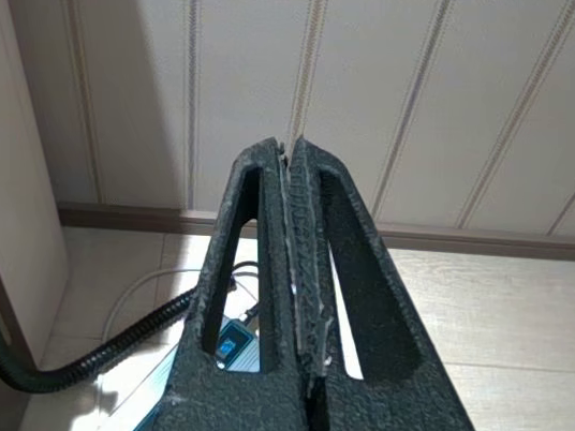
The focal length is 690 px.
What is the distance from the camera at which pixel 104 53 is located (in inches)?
26.48

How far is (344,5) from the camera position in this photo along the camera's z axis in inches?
24.09

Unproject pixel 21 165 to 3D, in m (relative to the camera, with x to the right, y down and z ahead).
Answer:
(-0.262, -0.049, 0.657)

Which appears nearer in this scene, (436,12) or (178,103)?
(436,12)

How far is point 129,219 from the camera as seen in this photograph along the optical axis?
910 millimetres

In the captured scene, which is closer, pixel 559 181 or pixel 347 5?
pixel 347 5

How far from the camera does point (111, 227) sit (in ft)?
3.04

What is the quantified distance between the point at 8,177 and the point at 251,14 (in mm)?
270

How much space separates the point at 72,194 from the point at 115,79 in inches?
8.89

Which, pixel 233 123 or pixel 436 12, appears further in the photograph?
pixel 233 123

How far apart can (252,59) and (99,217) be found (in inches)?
14.12

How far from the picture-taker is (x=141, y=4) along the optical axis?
2.040 feet

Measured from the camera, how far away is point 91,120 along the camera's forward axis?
754 millimetres

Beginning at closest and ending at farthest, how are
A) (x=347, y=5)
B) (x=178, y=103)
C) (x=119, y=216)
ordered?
(x=347, y=5), (x=178, y=103), (x=119, y=216)

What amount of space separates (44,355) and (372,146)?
0.46 metres

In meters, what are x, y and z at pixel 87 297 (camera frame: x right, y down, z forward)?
(-0.257, 0.104, 0.866)

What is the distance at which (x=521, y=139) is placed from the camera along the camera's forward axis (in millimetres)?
736

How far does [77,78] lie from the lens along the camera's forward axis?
70.2cm

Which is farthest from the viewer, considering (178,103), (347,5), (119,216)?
(119,216)

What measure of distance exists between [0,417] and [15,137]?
12.85 inches

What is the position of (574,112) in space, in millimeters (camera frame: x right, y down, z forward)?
(279, -103, 702)

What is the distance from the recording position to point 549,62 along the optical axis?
0.65 metres

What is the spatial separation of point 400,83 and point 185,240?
38.4 cm
